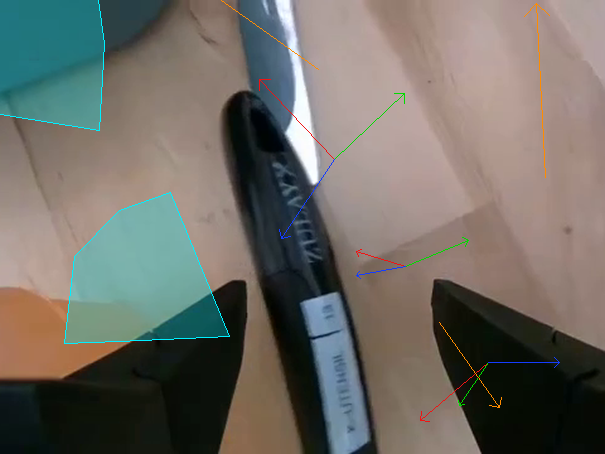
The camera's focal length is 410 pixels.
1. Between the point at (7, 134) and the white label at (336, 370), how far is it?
Roughly 14.0 cm
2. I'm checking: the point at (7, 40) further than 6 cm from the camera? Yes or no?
Yes
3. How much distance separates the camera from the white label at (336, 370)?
Roughly 10.4 cm
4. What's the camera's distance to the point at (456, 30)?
Roughly 12.9 cm
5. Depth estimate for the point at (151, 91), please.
Roughly 14.0 cm
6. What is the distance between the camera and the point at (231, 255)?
Roughly 13.2 cm
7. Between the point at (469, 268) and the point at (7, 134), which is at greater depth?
The point at (7, 134)
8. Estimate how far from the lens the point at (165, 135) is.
Roughly 13.8 cm
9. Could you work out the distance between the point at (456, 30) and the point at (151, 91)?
Roughly 10.3 cm
